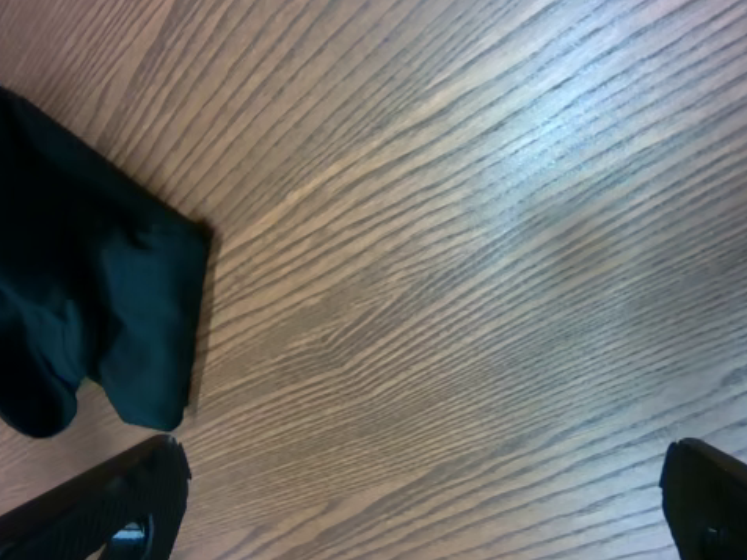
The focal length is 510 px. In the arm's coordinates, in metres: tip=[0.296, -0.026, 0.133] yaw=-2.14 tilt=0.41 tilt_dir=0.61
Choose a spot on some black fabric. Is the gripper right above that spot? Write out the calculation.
Black fabric: pixel (68, 259)
Spot straight below the gripper: (546, 275)
Gap right in the image ≈ -0.294 m
Gap up in the image ≈ -0.018 m (measured parallel to the ground, though from here the point appears above the landing spot)
Image right, in the arm's axes = (cos(yaw), sin(yaw)) = (cos(-2.14), sin(-2.14)) = (-0.539, -0.842)
Image up, in the arm's axes = (-sin(yaw), cos(yaw)) = (0.842, -0.539)
Move = gap right × image right + gap up × image up = -0.294 × (-0.539, -0.842) + (-0.018) × (0.842, -0.539) = (0.143, 0.257) m
Target = tip + move = (0.296, -0.026) + (0.143, 0.257) = (0.439, 0.231) m
Distance to move = √(0.143² + 0.257²) = 0.294 m
Lined up (within 0.02 m)? 0.294 ≥ 0.02, so no
